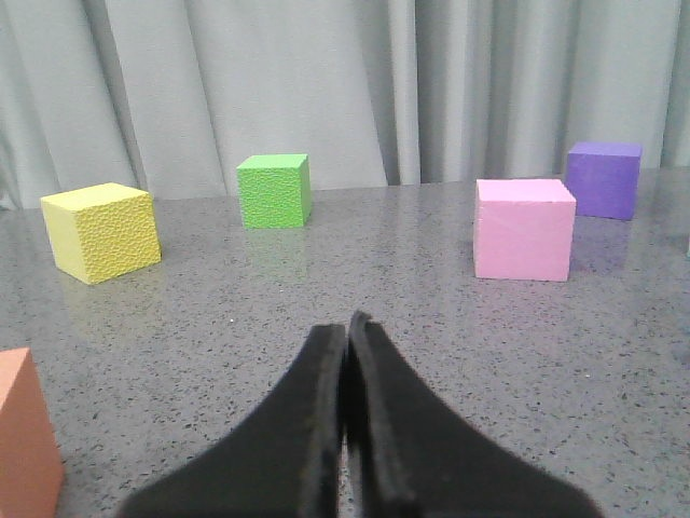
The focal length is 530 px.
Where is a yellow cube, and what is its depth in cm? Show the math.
Position in the image: (100, 229)
Endpoints: (51, 244), (154, 222)
Apparent size = sqrt((154 - 51)^2 + (244 - 222)^2) = 105 px
Physical size ≈ 8.2 cm
Depth = focal length * physical size / apparent size = 530 * 8.2 / 105 = 41.4 cm
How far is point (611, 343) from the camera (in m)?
0.30
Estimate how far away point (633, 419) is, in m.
0.24
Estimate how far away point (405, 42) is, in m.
0.60
